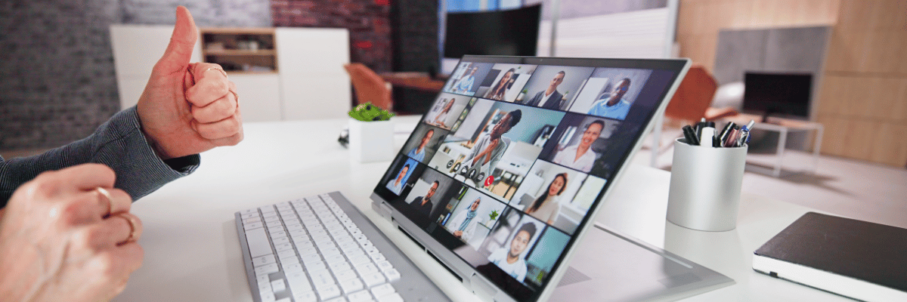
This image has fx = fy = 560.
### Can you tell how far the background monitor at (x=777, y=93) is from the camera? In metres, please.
~4.107 metres

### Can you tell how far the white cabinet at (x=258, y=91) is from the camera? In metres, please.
~4.424 metres

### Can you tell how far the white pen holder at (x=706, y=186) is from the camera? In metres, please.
~0.659 metres

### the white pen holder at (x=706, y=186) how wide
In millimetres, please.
~82 millimetres

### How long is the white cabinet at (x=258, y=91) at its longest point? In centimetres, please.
~189.4 centimetres

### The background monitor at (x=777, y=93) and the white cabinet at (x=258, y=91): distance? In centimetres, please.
~395.6 centimetres

